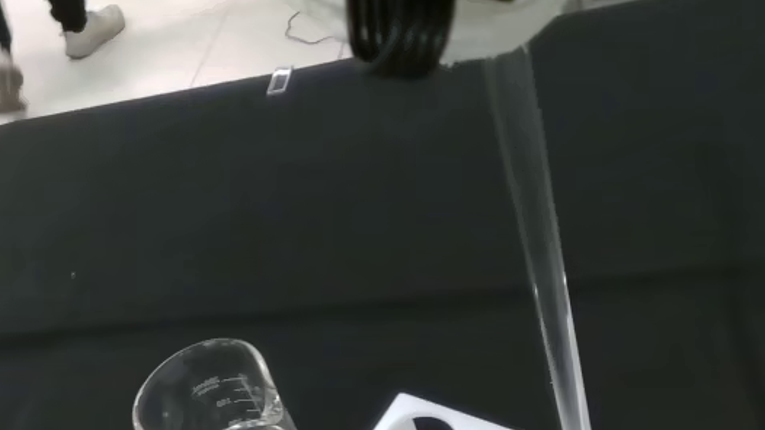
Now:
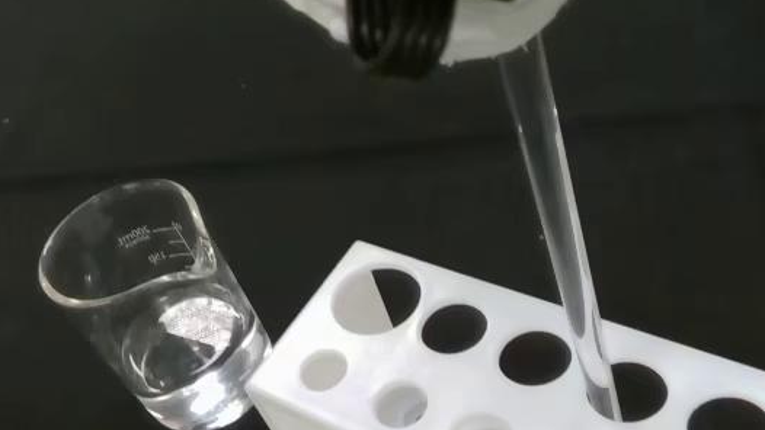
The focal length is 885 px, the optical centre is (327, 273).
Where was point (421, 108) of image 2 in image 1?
[441, 265]
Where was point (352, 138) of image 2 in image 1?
[383, 292]
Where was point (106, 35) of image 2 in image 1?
[159, 197]
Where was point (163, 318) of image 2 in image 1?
out of view
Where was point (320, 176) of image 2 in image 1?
[356, 325]
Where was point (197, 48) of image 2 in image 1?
[241, 209]
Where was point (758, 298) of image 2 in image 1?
out of view
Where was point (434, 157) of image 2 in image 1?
[455, 309]
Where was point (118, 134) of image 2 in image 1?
[174, 286]
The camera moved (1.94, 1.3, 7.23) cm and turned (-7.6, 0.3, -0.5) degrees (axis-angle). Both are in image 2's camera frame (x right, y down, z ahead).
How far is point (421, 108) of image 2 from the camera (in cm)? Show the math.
In image 1: (441, 265)
Lens distortion: small
With the camera's turn undone = (441, 265) rotated by (7.6, -0.3, 0.5) degrees = (438, 148)
Disparity in y = 148 - 108 = 40 px
Pixels from centre = 148 - 273 = -125 px
Depth = (focal length × move down - pixels from centre × move ahead) / disparity = (885 × 1.3 - (-125) × 7.23) / 40 = (1150.5 - (-903.75)) / 40 = 2054.25 / 40 = 51.4 cm
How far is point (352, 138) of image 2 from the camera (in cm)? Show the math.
In image 1: (383, 292)
Lens distortion: small
With the camera's turn undone = (383, 292) rotated by (7.6, -0.3, 0.5) degrees = (379, 175)
Disparity in y = 175 - 138 = 37 px
Pixels from centre = 175 - 273 = -98 px
Depth = (focal length × move down - pixels from centre × move ahead) / disparity = (885 × 1.3 - (-98) × 7.23) / 37 = (1150.5 - (-708.54)) / 37 = 1859.04 / 37 = 50.2 cm
